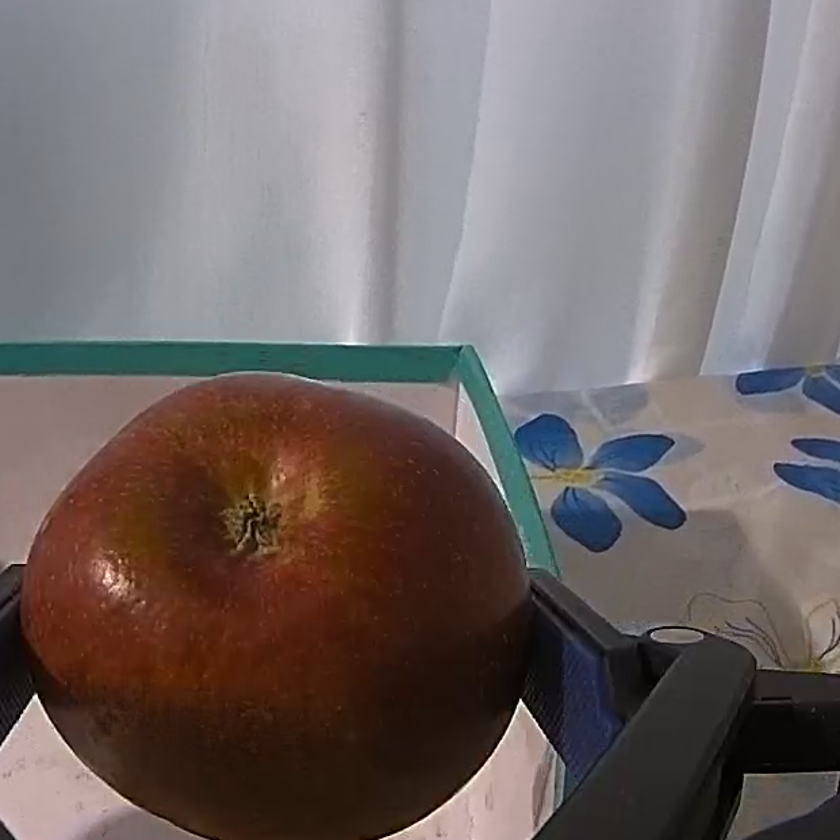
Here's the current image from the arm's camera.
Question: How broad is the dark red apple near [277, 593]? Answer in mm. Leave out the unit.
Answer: 59

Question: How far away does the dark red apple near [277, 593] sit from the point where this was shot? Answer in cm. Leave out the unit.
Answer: 10.1

